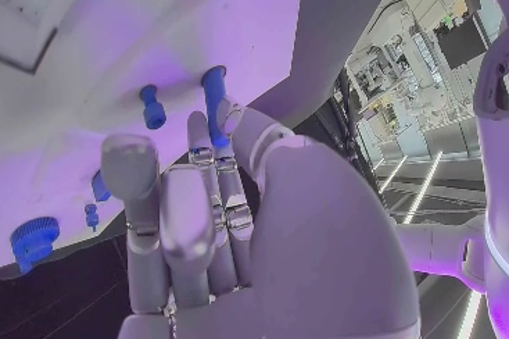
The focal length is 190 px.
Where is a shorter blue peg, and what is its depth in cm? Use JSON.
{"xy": [154, 107], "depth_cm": 9.5}
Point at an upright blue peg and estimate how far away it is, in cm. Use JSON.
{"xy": [214, 100], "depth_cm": 12.5}
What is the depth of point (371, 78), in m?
3.012
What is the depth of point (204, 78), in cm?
12.6
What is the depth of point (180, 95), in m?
0.128
